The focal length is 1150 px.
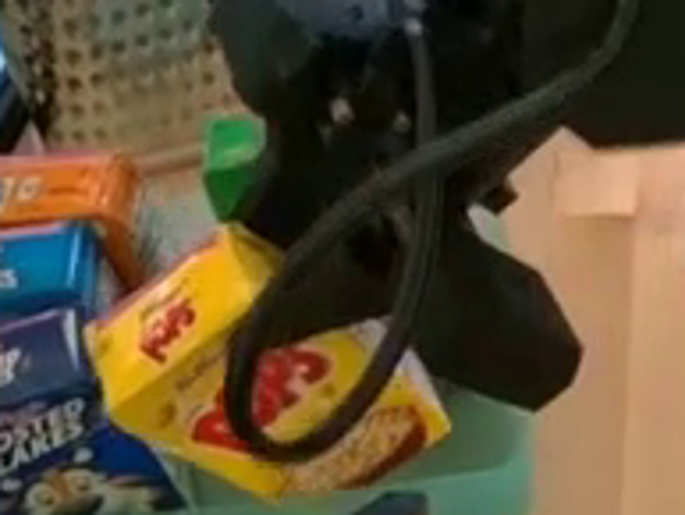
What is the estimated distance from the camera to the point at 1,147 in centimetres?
74.3

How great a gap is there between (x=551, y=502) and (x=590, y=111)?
271 mm

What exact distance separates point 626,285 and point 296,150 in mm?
286

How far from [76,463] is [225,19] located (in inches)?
8.63

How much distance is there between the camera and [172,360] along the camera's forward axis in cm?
38.8

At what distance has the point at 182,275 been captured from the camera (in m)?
0.40

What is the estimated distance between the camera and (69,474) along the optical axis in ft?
1.59

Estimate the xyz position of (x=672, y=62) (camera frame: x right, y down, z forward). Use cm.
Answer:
(7.7, -4.6, 26.4)

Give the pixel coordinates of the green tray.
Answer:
(463, 474)

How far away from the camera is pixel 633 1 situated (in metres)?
0.26

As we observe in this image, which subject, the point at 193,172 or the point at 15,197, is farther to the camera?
the point at 193,172

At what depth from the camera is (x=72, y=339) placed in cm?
46.0

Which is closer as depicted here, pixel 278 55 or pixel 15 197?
pixel 278 55

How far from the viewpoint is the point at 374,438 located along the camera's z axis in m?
0.43

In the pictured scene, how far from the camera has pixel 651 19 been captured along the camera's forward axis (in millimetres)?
261

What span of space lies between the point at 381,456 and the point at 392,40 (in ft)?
0.62

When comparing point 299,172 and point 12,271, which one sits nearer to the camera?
point 299,172

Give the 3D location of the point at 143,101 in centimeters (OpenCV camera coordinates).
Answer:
(-10.8, -8.7, 69.6)
